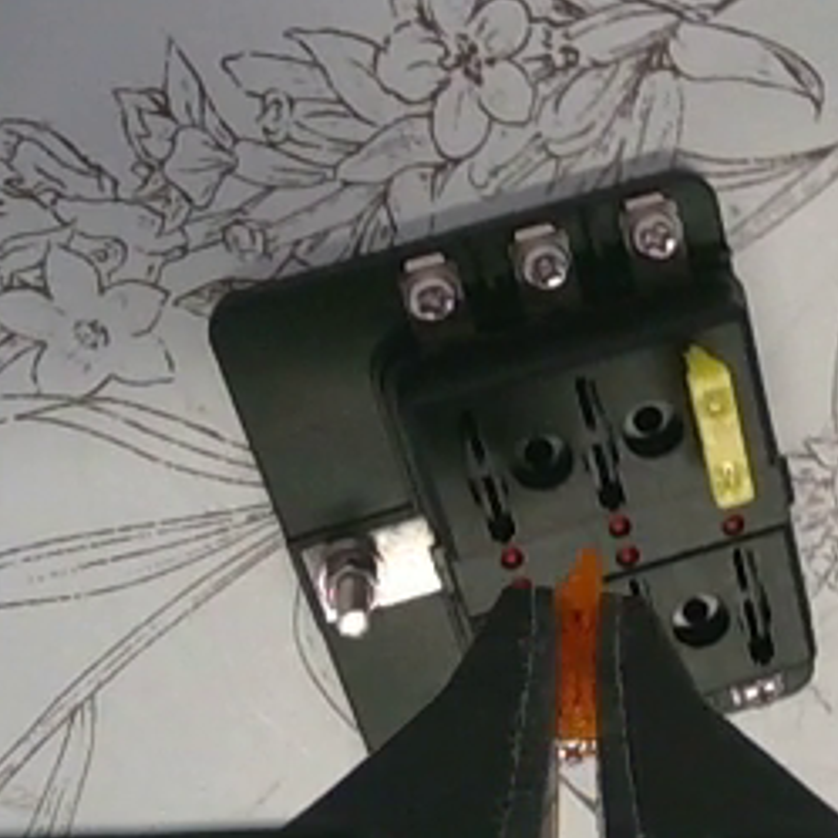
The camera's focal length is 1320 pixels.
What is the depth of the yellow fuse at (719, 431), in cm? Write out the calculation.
Physical size ≈ 2.1 cm
Opposite edges: (703, 349), (735, 507)
Apparent size = √((735 − 703)² + (507 − 349)²) = 161 px
Depth = focal length × physical size / apparent size = 1320 × 2.1 / 161 = 17.2 cm
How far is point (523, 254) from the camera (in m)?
0.174
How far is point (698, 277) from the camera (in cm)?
17.9
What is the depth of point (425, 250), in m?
0.176
